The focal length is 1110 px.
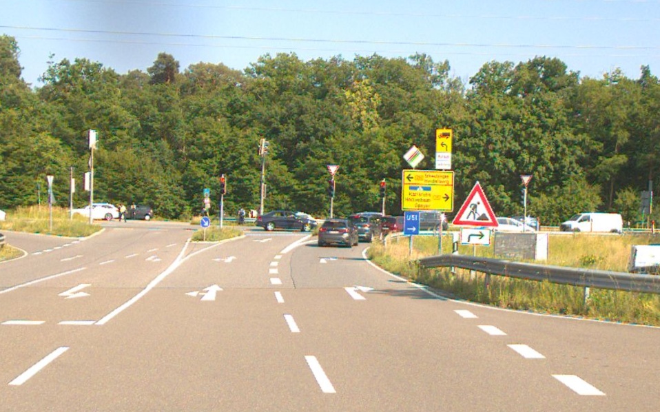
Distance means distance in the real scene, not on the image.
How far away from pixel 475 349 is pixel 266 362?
2939 mm

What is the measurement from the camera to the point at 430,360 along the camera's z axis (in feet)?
41.4

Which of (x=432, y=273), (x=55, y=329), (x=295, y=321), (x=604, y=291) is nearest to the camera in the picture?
(x=55, y=329)

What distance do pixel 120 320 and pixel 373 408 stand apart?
901 cm

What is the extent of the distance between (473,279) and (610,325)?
7585mm

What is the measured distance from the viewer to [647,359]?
42.5ft

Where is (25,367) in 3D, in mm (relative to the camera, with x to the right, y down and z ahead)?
(-3188, 1610, 11610)

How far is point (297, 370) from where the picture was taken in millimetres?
11718

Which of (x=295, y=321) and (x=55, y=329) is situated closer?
(x=55, y=329)

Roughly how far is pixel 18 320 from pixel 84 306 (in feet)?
9.62

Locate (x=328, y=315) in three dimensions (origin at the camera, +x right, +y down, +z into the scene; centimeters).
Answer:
(-2, 175, 1868)

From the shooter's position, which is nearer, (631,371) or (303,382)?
(303,382)

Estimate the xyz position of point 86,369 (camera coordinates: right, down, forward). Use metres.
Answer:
(-2.53, 1.62, 11.53)

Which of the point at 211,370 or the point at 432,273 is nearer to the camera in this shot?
the point at 211,370

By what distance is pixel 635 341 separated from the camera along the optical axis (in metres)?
15.1

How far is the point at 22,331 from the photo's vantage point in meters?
15.5

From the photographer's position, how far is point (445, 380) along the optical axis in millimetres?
11076

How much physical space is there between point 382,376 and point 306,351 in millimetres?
2365

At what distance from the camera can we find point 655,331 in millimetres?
16487

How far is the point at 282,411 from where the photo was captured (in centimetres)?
900

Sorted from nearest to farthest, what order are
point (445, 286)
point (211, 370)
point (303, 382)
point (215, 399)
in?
point (215, 399)
point (303, 382)
point (211, 370)
point (445, 286)

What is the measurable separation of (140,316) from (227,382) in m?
7.63

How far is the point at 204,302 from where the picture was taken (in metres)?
21.7
